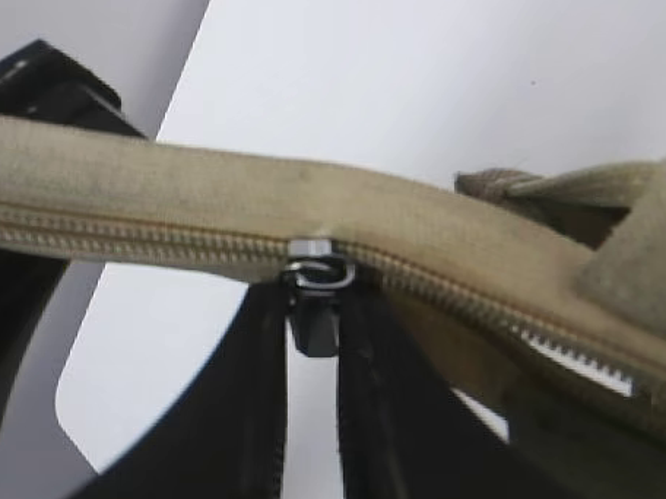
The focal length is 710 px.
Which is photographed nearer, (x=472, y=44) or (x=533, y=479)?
(x=533, y=479)

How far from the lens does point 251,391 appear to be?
0.086 meters

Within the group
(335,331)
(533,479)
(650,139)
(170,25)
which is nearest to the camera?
(533,479)

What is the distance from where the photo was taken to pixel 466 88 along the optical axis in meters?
0.355

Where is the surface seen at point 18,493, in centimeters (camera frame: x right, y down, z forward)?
(-26.5, 20.5, 62.4)

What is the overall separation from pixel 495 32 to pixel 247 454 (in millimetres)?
317

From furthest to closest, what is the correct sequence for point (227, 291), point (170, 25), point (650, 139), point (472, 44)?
point (170, 25)
point (227, 291)
point (472, 44)
point (650, 139)

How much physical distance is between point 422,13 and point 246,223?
0.307 m

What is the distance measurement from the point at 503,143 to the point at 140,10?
39.1 centimetres

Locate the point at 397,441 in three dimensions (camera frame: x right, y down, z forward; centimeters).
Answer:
(0.7, 2.0, 7.6)

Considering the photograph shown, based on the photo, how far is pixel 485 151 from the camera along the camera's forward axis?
13.48 inches

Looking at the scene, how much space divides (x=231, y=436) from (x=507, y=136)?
285mm

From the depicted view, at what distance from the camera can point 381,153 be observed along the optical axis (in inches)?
15.05

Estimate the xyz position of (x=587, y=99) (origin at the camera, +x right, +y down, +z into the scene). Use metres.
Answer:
(0.112, -0.066, 0.314)

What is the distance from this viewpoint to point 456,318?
0.396 ft

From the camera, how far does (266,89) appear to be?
453mm

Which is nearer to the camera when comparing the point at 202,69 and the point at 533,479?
the point at 533,479

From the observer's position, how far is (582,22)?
32.2 cm

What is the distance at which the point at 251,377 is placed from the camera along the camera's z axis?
0.089 m

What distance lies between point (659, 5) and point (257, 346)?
0.915ft

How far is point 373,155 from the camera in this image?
15.22 inches

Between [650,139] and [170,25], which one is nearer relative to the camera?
[650,139]

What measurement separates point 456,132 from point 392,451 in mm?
297
